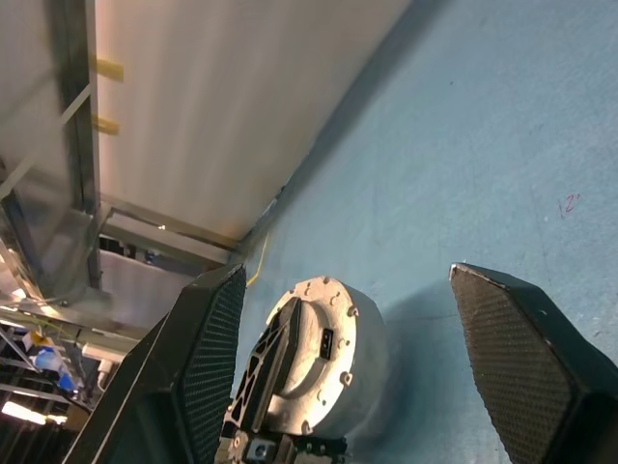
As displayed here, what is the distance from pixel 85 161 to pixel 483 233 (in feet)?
2.774

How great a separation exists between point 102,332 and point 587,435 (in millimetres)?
1099

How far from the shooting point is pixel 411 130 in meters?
0.366

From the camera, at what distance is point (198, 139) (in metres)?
0.794

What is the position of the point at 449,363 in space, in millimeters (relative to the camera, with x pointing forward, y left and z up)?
(202, -77, -70)

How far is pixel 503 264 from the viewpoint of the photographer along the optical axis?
200mm

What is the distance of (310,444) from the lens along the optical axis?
0.194 m

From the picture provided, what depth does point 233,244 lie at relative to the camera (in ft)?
3.518

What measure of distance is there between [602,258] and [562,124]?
8.1cm

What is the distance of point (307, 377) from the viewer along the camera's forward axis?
0.661 feet

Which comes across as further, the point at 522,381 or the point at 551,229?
the point at 551,229

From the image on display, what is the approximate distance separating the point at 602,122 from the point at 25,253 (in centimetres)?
85.6

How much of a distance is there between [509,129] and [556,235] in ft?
0.286

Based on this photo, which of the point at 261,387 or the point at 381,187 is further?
the point at 381,187

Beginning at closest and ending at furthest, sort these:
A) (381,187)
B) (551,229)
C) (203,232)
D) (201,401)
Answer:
1. (201,401)
2. (551,229)
3. (381,187)
4. (203,232)

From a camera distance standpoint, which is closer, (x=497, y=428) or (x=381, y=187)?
(x=497, y=428)

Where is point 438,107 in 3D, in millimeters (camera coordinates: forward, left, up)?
(332, -117, 109)

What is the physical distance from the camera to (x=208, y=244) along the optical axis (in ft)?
3.541

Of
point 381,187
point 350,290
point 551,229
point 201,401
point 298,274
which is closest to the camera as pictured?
point 201,401

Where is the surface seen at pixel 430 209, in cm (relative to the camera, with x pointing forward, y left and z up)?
(28.4, -9.3, 1.8)

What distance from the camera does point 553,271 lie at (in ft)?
0.566

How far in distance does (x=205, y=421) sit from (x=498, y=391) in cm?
5.9

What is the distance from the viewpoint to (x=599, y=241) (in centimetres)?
15.8
